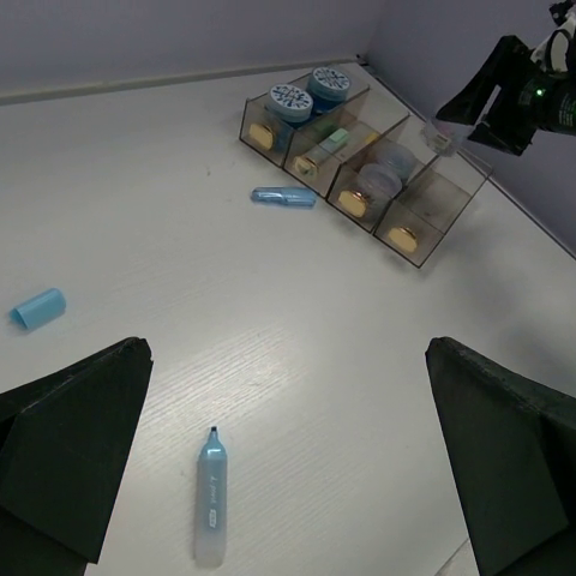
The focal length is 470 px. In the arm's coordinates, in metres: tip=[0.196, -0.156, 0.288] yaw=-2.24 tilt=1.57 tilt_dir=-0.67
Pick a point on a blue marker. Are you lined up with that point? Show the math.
Blue marker: at (209, 497)
Going straight down, the gripper lands at: (197, 533)
Error right in the picture ≈ 0.005 m
Error up in the picture ≈ 0.024 m
Picture right, in the arm's axes = (cos(yaw), sin(yaw)) = (cos(-2.24), sin(-2.24)) = (-0.620, -0.784)
Picture up, in the arm's axes = (-sin(yaw), cos(yaw)) = (0.784, -0.620)
Move = error right * picture right + error up * picture up = 0.005 * (-0.620, -0.784) + 0.024 * (0.784, -0.620) = (0.016, -0.019) m
Target = tip + move = (0.196, -0.156) + (0.016, -0.019) = (0.212, -0.175) m
Distance to move = sqrt(0.016^2 + (-0.019)^2) = 0.025 m
Lined up (within 0.02 m)? 0.025 >= 0.02, so no
